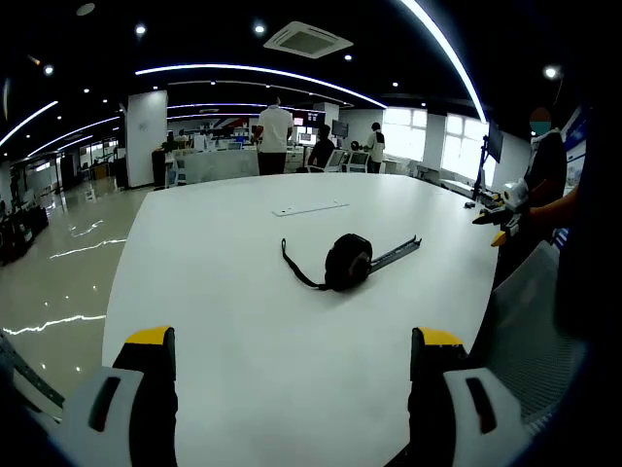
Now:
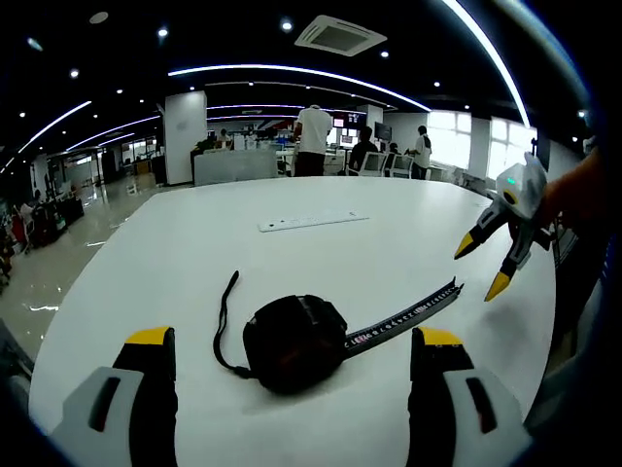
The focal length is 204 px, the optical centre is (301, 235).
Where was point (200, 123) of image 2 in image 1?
[161, 123]
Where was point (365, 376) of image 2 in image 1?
[381, 280]
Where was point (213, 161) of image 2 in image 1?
[201, 162]
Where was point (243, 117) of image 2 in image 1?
[200, 116]
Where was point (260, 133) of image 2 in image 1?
[216, 132]
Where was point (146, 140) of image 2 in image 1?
[103, 142]
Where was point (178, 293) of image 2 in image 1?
[246, 258]
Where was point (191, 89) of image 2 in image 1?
[155, 88]
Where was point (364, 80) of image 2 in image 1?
[325, 80]
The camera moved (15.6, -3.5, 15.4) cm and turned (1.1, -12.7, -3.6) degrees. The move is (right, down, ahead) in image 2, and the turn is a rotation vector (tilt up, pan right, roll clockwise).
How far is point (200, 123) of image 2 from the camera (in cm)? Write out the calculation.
Match in image 1: (161, 123)
Lens distortion: too large to triangulate
Depth ~ 413.4 cm
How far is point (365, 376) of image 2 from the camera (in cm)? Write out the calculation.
Match in image 1: (381, 280)
Lens distortion: too large to triangulate
Depth ~ 15.7 cm
